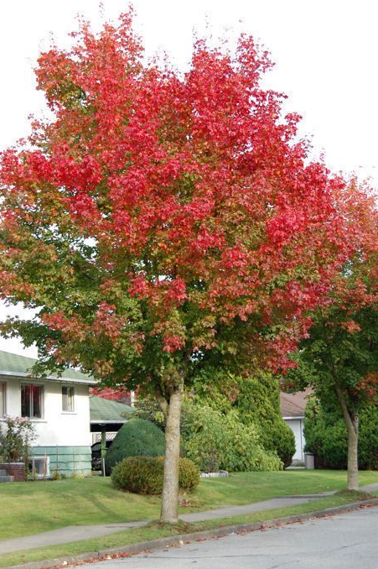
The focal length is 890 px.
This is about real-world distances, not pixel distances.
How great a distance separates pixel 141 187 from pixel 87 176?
3.67ft

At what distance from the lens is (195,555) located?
13940 mm

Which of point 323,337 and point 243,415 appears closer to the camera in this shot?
point 323,337

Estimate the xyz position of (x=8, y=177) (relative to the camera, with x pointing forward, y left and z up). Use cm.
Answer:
(1646, 335, 199)

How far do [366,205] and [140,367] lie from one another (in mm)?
11128

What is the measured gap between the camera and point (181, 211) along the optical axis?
15807mm

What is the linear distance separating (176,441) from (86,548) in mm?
3920

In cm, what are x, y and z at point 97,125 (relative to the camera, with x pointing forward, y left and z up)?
(1725, 178, 310)

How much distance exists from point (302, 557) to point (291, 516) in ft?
24.7

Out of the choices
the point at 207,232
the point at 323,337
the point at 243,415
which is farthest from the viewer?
the point at 243,415

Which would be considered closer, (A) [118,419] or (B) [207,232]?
(B) [207,232]

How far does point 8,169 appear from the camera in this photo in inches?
653

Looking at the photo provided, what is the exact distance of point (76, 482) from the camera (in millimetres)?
24801

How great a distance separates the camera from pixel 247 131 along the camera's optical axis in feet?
55.6

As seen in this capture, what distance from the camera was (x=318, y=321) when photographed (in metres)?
24.9

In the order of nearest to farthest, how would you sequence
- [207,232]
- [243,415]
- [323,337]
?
[207,232] → [323,337] → [243,415]

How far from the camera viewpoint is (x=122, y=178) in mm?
15604

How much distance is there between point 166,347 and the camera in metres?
15.4

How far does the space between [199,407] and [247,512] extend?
13.8 m

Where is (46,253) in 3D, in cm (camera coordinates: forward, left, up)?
(1592, 256, 55)

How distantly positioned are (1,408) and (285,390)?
10.0 m

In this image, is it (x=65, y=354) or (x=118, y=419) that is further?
(x=118, y=419)

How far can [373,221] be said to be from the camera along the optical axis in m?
25.9
